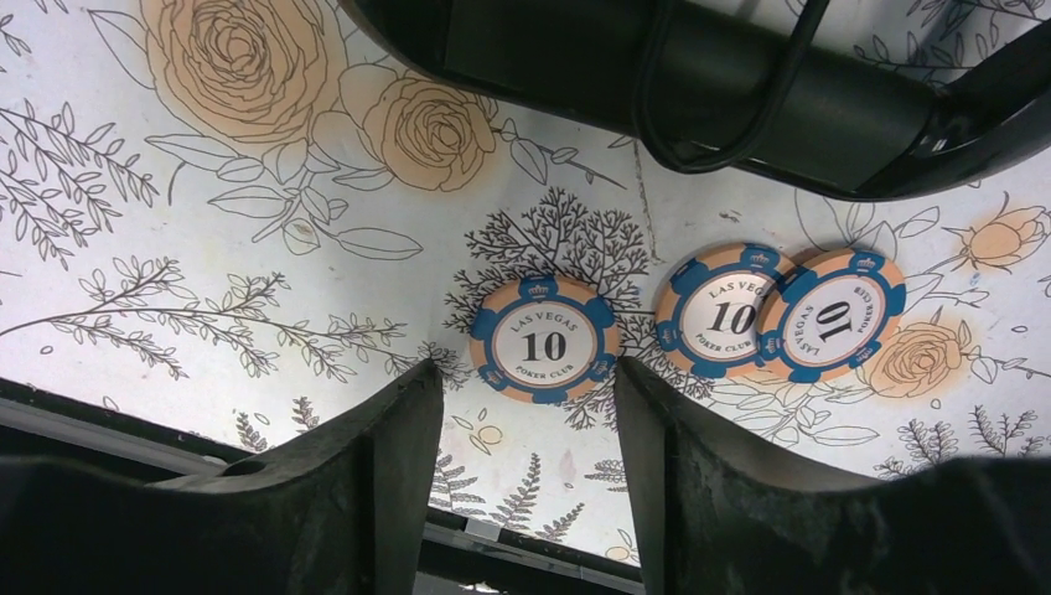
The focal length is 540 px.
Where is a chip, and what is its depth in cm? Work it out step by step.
Position in the image: (545, 335)
Edge pixels: (470, 339), (619, 339)
Apparent span = 619 - 470 = 149 px
Real span ≈ 4.0 cm
Distance = focal length × real span / apparent span = 540 × 4.0 / 149 = 14.5 cm
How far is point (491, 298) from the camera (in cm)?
13.8
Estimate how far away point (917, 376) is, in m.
0.155
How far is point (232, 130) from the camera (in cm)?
11.7
